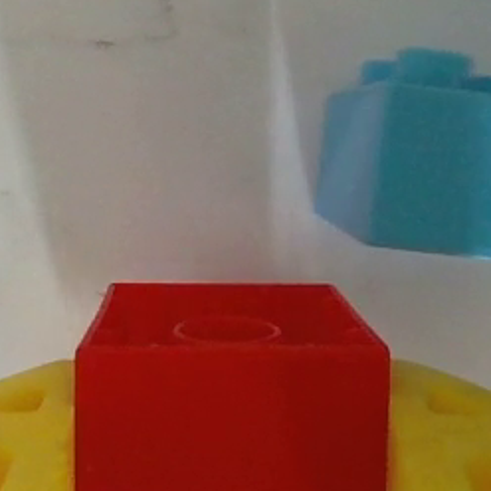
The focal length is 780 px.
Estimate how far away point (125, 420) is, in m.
0.072
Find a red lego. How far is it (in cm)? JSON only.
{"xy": [232, 400], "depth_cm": 7.2}
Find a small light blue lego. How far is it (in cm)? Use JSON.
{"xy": [448, 159], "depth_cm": 8.8}
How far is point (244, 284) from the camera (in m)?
0.119
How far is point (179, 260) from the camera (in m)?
0.118
